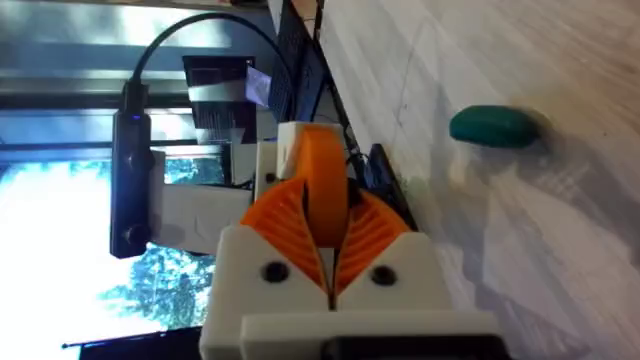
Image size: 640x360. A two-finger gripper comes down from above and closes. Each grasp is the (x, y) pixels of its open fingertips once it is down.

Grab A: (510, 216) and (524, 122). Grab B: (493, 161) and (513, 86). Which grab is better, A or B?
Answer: B

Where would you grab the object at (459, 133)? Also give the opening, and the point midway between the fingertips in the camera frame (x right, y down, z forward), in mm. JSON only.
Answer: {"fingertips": [[496, 157], [502, 91]], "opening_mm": 51, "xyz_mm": [134, -38, 281]}

